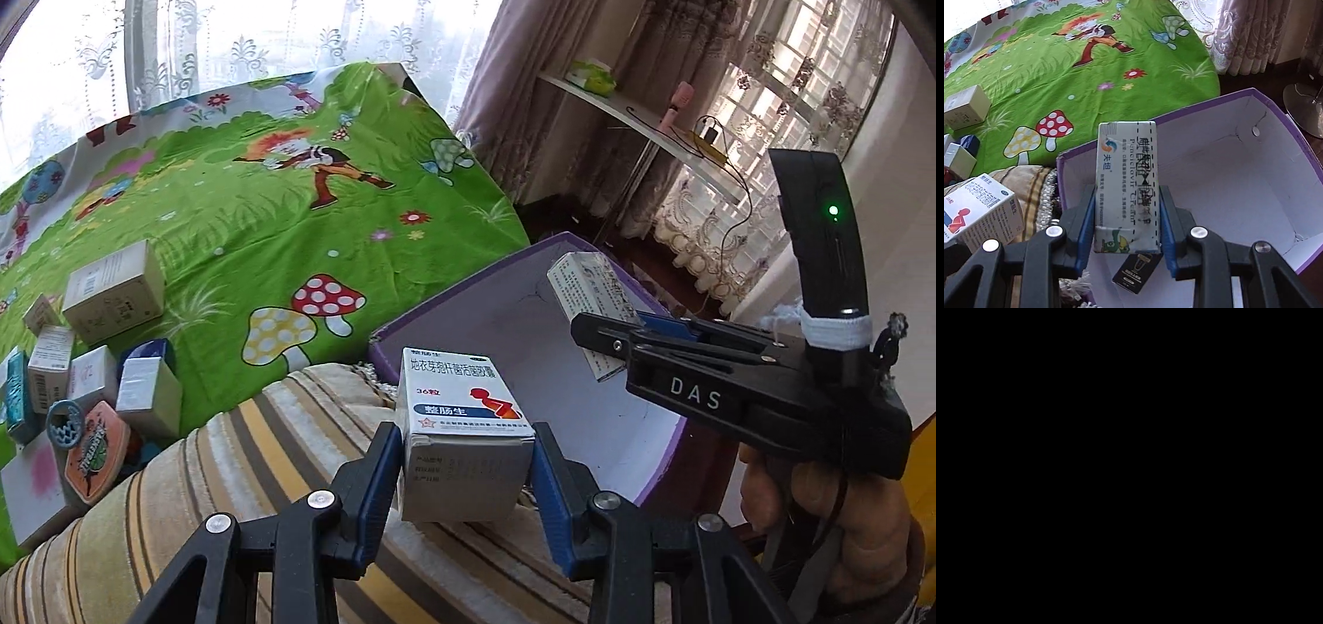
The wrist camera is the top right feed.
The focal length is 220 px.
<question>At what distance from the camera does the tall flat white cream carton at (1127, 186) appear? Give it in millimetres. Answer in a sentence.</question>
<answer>From where the picture was taken, the tall flat white cream carton at (1127, 186) is about 110 millimetres away.</answer>
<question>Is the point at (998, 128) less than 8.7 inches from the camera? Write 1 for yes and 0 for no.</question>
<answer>0</answer>
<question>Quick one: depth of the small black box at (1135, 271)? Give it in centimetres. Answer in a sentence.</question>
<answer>In this image, the depth of the small black box at (1135, 271) is roughly 24.6 centimetres.</answer>
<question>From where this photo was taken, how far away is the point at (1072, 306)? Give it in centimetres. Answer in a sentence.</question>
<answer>The camera sees the point at (1072, 306) at a depth of 15.0 centimetres.</answer>
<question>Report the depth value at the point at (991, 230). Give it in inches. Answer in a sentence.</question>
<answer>In camera coordinates, the point at (991, 230) has a depth of 4.6 inches.</answer>
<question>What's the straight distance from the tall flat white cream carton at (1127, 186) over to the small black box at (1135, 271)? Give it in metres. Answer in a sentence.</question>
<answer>A string stretched from the tall flat white cream carton at (1127, 186) to the small black box at (1135, 271) would measure 0.190 metres.</answer>
